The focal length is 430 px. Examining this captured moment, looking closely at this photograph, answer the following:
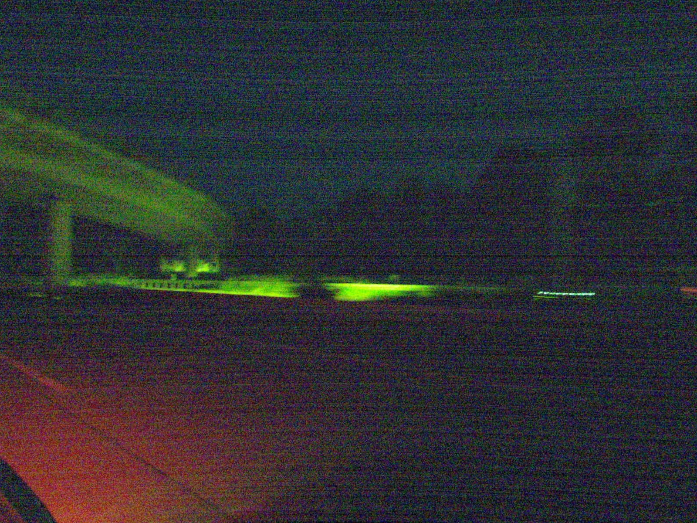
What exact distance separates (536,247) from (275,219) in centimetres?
4056

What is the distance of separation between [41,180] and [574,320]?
22802 millimetres

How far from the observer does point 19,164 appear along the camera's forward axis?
18.4 metres

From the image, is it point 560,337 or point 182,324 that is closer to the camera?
point 560,337

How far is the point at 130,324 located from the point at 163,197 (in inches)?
746

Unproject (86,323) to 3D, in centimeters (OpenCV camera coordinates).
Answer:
(-702, 162, 1173)

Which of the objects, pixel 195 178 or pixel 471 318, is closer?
pixel 471 318

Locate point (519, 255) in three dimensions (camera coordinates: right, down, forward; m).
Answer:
(19.63, -0.72, 49.88)

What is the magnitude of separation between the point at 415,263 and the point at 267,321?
2458 inches

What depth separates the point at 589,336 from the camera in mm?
5702

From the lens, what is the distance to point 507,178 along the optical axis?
59.8 meters

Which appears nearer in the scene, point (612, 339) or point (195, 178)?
point (612, 339)

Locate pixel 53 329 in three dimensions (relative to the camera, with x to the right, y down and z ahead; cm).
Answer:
(-714, 160, 1058)

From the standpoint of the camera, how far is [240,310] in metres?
10.6

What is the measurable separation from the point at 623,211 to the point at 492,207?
871 inches

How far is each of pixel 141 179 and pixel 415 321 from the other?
71.5 ft

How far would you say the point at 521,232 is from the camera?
5698cm

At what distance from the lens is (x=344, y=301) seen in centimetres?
935

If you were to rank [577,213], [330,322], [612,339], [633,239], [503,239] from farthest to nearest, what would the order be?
[503,239] > [577,213] > [633,239] > [330,322] > [612,339]

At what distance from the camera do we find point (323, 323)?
8848mm

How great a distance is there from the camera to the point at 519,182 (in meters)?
59.4

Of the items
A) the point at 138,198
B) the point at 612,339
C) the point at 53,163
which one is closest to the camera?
the point at 612,339

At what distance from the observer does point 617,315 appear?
19.0ft
